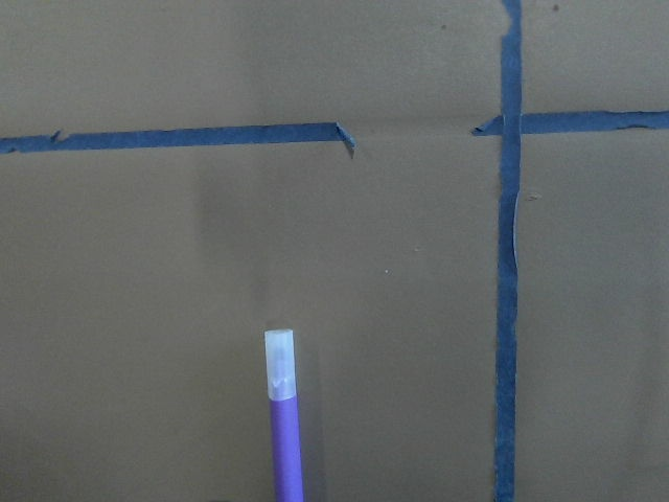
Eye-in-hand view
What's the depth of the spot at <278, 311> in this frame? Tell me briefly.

Roughly 27.2 centimeters from the viewpoint.

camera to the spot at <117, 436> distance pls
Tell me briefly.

Close to 29.3 centimeters.

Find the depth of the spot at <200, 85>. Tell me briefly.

28.0 centimeters from the camera.

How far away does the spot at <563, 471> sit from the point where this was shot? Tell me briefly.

The depth is 24.5 centimeters.

